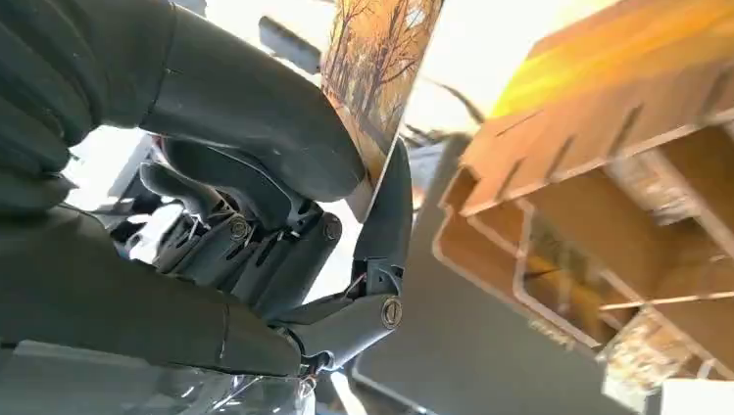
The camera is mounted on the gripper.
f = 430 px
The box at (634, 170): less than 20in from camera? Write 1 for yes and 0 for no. 1
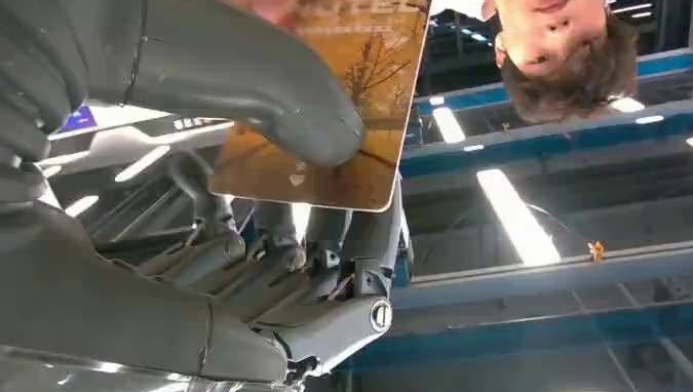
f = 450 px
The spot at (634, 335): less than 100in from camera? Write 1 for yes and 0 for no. 1
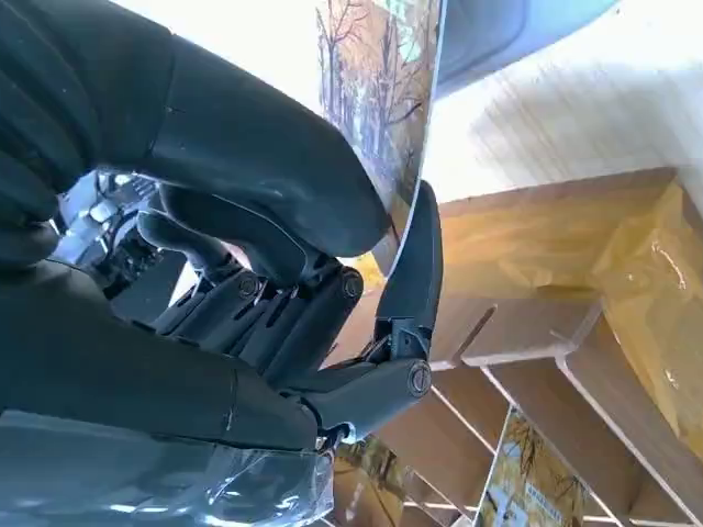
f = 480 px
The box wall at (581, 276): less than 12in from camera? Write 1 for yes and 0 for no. 1
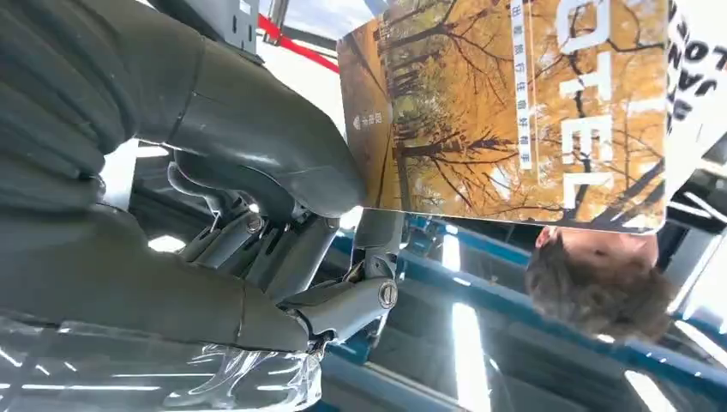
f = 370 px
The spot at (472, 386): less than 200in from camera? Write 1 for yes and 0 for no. 1
